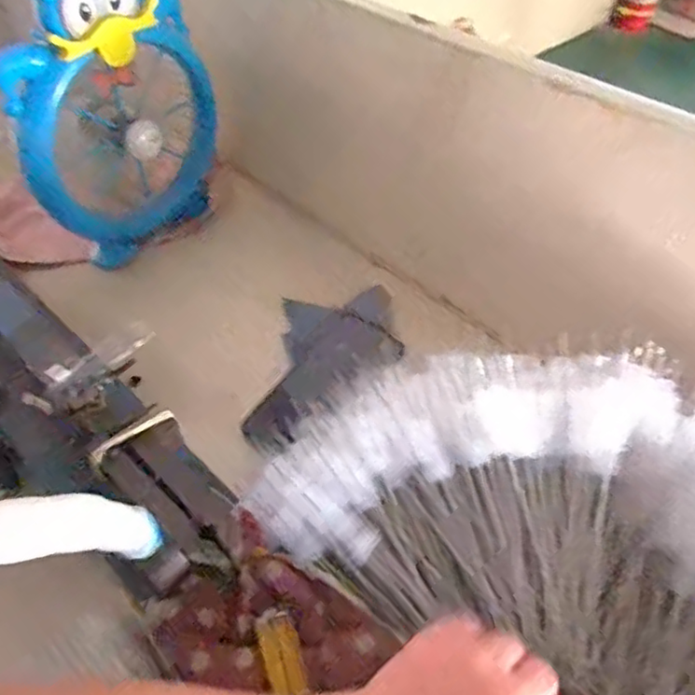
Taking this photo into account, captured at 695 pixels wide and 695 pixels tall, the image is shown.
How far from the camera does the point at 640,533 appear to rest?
0.43 metres

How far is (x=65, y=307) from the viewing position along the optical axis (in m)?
0.73

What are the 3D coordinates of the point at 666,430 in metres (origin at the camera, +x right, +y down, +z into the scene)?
(0.196, 0.051, 0.413)

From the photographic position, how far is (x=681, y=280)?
0.53m

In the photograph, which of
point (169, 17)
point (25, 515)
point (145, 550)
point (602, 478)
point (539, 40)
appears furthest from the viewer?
point (539, 40)

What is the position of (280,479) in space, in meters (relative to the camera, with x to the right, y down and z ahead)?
(-0.048, 0.091, 0.443)

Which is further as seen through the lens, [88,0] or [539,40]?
[539,40]

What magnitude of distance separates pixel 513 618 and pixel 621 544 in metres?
0.09

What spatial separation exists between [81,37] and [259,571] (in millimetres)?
485

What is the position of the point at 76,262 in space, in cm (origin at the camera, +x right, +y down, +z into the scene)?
(-32.4, -10.1, 73.2)

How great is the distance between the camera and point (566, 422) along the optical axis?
41.2 centimetres

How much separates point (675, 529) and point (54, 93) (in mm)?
614

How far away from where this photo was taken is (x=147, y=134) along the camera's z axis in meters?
0.64

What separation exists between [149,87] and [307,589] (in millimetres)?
534

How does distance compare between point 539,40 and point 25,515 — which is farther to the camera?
point 539,40

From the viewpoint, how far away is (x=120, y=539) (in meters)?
0.32

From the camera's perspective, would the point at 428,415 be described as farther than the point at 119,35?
No

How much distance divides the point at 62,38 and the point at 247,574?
47.6 cm

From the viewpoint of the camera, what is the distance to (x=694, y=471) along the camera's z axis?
0.41m

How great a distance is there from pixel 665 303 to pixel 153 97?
554 mm

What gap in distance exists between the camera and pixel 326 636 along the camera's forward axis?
0.43 m

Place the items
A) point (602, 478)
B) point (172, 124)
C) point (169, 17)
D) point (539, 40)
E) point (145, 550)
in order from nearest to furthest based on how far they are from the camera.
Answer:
point (145, 550) → point (602, 478) → point (169, 17) → point (172, 124) → point (539, 40)

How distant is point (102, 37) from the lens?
1.836 feet
